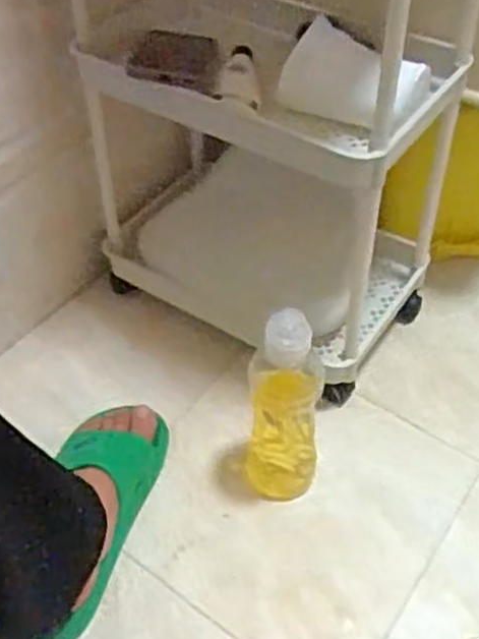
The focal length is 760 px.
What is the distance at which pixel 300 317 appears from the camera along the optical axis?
646mm

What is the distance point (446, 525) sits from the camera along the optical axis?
0.78 m

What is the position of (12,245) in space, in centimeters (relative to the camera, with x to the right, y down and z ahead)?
(-25.5, -8.4, 85.6)

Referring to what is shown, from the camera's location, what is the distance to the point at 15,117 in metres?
0.77

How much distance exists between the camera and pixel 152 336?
92.5 centimetres

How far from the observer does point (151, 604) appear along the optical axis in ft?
2.38

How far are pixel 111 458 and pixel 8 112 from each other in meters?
0.36

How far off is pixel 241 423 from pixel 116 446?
144 millimetres

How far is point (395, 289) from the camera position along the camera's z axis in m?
0.95

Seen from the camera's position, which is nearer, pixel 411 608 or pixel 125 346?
pixel 411 608

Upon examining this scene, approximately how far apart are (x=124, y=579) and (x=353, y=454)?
0.27m

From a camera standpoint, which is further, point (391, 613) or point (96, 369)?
point (96, 369)

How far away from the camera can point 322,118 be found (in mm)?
725

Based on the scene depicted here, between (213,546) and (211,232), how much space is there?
333mm

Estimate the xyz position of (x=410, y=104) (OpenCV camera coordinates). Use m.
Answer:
(0.152, -0.191, 0.660)

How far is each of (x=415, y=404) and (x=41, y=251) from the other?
18.35 inches

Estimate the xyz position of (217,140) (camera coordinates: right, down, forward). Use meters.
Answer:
(-0.022, -0.179, 0.748)

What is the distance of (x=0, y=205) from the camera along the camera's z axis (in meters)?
0.81

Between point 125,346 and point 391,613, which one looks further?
point 125,346

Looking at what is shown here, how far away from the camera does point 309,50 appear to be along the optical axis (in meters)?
0.69

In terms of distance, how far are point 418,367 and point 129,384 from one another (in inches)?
13.29
